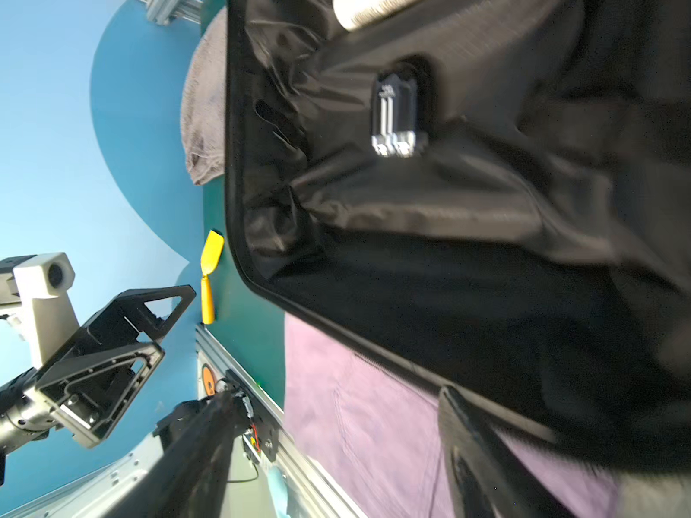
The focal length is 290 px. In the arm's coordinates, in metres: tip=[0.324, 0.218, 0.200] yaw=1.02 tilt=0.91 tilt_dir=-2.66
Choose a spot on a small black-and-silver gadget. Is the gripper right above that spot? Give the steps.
Small black-and-silver gadget: at (394, 117)
Going straight down, the gripper lands at: (497, 310)
Offset right in the image ≈ -0.079 m
Offset up in the image ≈ 0.142 m
Image right, in the arm's axes = (cos(yaw), sin(yaw)) = (cos(1.02), sin(1.02)) = (0.523, 0.852)
Image up, in the arm's axes = (-sin(yaw), cos(yaw)) = (-0.852, 0.523)
Move = offset right × image right + offset up × image up = -0.079 × (0.523, 0.852) + 0.142 × (-0.852, 0.523) = (-0.162, 0.007) m
Goal = tip + move = (0.324, 0.218) + (-0.162, 0.007) = (0.162, 0.225) m
Length of the move = √((-0.162)² + 0.007²) = 0.162 m
Lined up (within 0.02 m)? 0.162 ≥ 0.02, so no
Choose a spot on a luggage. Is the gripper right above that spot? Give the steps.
Luggage: at (496, 215)
Going straight down, the gripper lands at: (497, 310)
Offset right in the image ≈ -0.002 m
Offset up in the image ≈ 0.062 m
Image right, in the arm's axes = (cos(yaw), sin(yaw)) = (cos(1.02), sin(1.02)) = (0.523, 0.852)
Image up, in the arm's axes = (-sin(yaw), cos(yaw)) = (-0.852, 0.523)
Move = offset right × image right + offset up × image up = -0.002 × (0.523, 0.852) + 0.062 × (-0.852, 0.523) = (-0.054, 0.031) m
Goal = tip + move = (0.324, 0.218) + (-0.054, 0.031) = (0.270, 0.249) m
Length of the move = √((-0.054)² + 0.031²) = 0.062 m
Lined up (within 0.02 m)? 0.062 ≥ 0.02, so no
